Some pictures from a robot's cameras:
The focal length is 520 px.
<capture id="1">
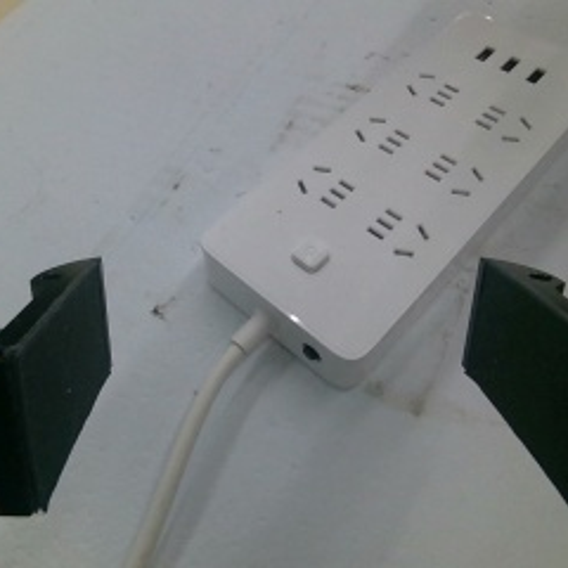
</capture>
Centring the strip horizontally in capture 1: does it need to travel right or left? Left
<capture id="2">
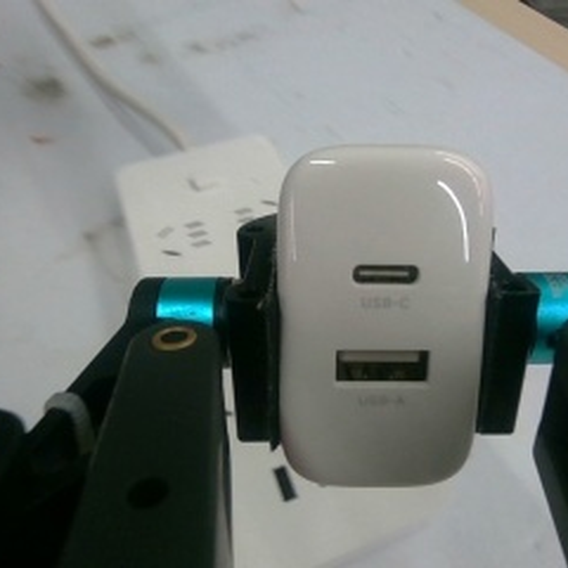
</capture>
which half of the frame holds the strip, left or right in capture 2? Left
